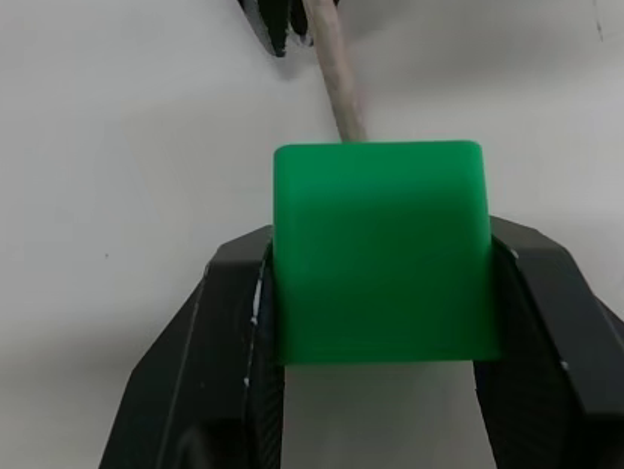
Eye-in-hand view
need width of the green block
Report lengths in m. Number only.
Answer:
0.028
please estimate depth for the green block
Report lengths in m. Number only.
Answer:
0.077
